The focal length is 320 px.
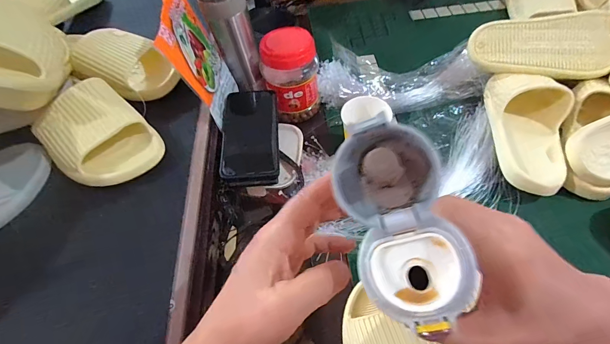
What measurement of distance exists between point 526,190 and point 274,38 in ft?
1.385

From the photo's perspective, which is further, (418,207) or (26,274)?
(26,274)

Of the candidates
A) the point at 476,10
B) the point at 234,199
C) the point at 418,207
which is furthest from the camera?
the point at 476,10

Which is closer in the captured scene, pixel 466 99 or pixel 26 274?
pixel 26 274

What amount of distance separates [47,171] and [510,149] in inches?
24.03

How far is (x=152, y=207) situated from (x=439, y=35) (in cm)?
66.2

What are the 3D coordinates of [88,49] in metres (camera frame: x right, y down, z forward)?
(-0.305, -0.172, 0.448)

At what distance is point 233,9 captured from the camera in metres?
0.473

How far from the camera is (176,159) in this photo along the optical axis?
0.400 metres

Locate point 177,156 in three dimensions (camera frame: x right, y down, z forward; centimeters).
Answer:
(-16.2, -2.0, 40.2)

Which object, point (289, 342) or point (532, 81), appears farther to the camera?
point (532, 81)

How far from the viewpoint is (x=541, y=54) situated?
512 millimetres

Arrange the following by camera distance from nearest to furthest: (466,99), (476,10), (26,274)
(26,274) < (466,99) < (476,10)

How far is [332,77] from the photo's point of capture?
0.584 meters

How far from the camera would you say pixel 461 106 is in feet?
1.773

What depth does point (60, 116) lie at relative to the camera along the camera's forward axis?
1.233 feet

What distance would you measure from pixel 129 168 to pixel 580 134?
58.8 cm

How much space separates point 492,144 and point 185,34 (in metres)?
0.464

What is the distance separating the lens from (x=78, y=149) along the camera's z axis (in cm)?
36.6

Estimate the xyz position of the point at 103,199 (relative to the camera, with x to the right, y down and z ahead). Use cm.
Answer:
(-23.0, 3.1, 36.3)

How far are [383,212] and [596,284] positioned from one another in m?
0.157

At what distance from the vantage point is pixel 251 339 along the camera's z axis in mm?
186

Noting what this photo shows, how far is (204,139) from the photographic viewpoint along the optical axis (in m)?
0.429
